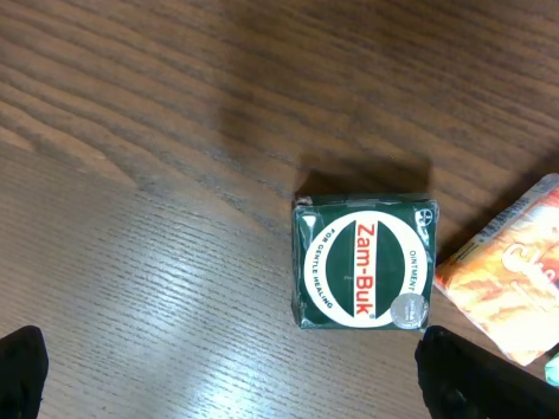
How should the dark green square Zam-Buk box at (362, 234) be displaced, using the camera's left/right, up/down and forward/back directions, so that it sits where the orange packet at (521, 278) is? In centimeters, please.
Right: 7 centimeters, then down: 2 centimeters, then back: 1 centimeter.

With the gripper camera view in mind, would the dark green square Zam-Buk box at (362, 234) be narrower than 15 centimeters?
Yep.

